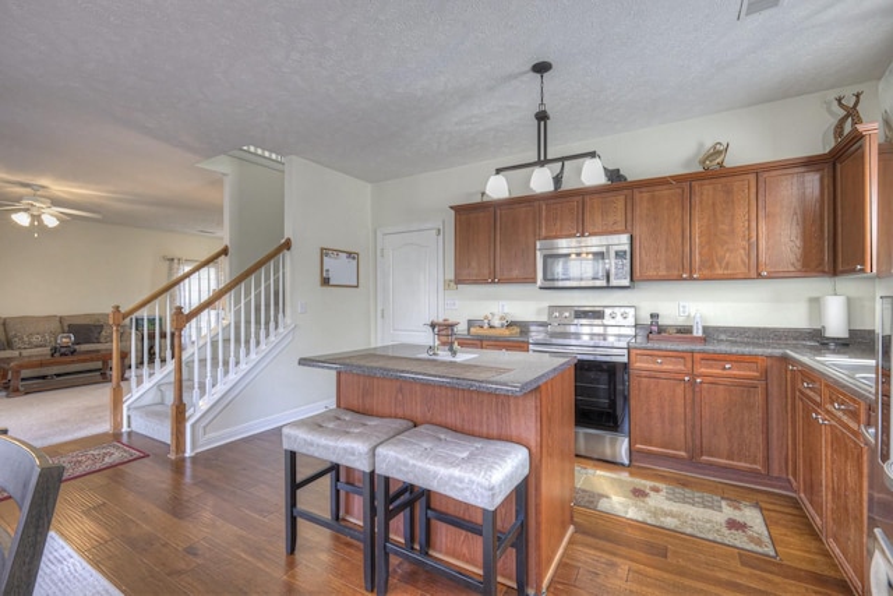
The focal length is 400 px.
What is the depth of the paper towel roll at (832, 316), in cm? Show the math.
Endpoints: (833, 295), (835, 338)
Real size ≈ 29.6 cm
Apparent size = sqrt((835 - 833)^2 + (338 - 295)^2) = 43 px
Distance = focal length * real size / apparent size = 400 * 29.6 / 43 = 275.3 cm
